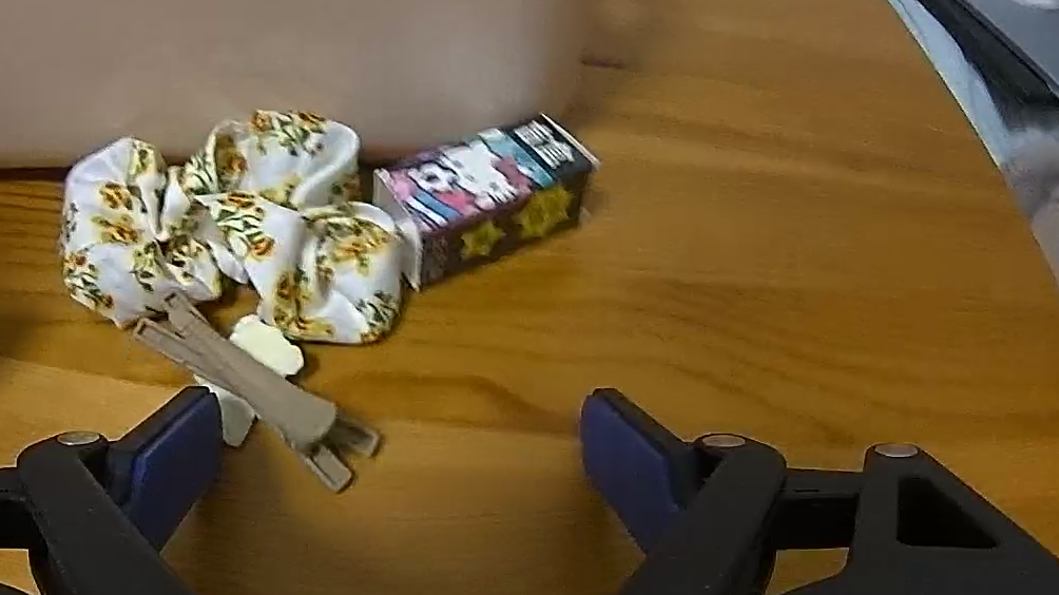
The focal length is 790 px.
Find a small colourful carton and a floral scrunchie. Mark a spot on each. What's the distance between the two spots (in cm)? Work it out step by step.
Small colourful carton: at (485, 198), depth ≈ 18.2 cm
Floral scrunchie: at (232, 235), depth ≈ 17.4 cm
Offset across the image ≈ 5.8 cm
Depth offset = 18.2 - 17.4 = 0.8 cm
Distance = √(offset across the image² + depth offset²) = √(5.8² + 0.8²) = 5.9 cm
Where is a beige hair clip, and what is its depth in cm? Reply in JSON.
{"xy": [258, 388], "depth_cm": 16.0}
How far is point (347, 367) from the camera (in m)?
0.17
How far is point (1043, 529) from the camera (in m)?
0.14
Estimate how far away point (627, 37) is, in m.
0.28
